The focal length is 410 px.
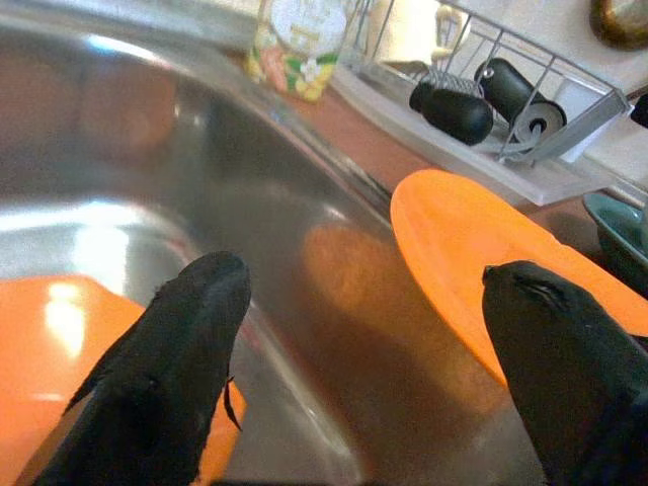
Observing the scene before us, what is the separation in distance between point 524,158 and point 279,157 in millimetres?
322

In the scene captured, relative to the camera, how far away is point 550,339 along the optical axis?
74 mm

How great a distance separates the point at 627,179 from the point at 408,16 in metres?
0.488

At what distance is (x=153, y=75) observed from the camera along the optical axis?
0.295m

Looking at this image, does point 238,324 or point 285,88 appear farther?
point 285,88

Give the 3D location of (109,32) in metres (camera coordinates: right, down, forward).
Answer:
(-0.154, -0.149, 0.288)

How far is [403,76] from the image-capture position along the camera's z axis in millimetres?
461

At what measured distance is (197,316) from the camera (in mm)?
71

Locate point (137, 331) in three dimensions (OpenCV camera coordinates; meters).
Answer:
(-0.032, 0.015, 0.068)

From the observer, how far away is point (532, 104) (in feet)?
1.565

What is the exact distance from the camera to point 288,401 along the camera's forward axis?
0.974 ft

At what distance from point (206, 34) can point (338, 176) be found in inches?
8.30

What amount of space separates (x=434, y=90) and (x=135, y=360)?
0.385 m

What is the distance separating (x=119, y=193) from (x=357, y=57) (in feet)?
1.014

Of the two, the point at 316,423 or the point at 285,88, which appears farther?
the point at 285,88

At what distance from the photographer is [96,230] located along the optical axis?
1.087 feet

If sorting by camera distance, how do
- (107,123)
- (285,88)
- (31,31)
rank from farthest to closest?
(285,88) > (107,123) > (31,31)

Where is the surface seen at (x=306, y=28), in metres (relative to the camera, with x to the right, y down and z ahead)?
(-0.017, -0.175, 0.334)

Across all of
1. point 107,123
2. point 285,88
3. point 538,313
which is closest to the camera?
point 538,313

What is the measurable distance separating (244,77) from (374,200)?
0.549 ft

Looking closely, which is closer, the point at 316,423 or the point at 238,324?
the point at 238,324

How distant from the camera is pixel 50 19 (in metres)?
0.264

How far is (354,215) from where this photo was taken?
259 millimetres
